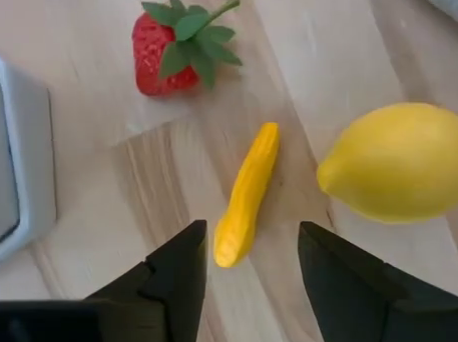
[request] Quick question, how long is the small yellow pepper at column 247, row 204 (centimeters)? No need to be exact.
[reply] 6 centimeters
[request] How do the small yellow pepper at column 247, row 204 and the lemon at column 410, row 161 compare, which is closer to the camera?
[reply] the lemon
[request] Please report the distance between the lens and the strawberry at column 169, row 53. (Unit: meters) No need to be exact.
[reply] 0.11 meters
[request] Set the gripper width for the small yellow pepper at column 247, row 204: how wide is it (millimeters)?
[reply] 14 millimeters
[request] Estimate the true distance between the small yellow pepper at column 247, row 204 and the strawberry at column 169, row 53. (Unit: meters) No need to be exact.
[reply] 0.07 meters
